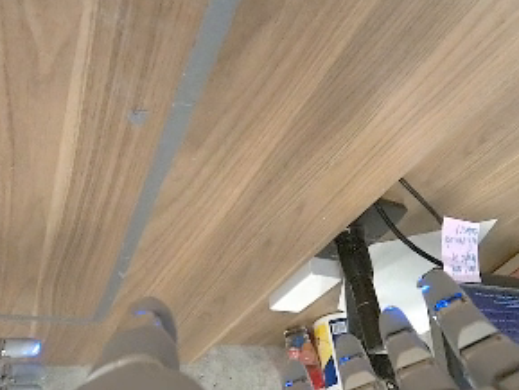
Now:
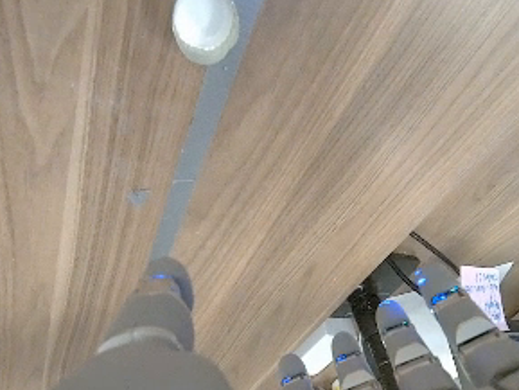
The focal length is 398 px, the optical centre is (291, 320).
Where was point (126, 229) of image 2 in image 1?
[124, 148]
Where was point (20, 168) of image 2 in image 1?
[23, 75]
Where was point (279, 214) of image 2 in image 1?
[274, 148]
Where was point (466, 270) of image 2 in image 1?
[448, 221]
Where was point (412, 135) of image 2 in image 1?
[408, 81]
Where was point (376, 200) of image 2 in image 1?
[369, 143]
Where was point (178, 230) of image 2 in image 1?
[175, 155]
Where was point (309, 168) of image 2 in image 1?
[307, 104]
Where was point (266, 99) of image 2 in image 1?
[269, 29]
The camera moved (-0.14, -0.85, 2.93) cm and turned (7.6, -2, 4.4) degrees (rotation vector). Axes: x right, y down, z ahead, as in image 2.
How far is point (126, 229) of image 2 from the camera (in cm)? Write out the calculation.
Same point in image 1: (124, 148)
Lens distortion: small, but non-square pixels can throw off triangulation
Depth by eye ≈ 35.5 cm
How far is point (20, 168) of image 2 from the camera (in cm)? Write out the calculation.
Same point in image 1: (23, 75)
Lens distortion: small, but non-square pixels can throw off triangulation
Depth by eye ≈ 28.6 cm
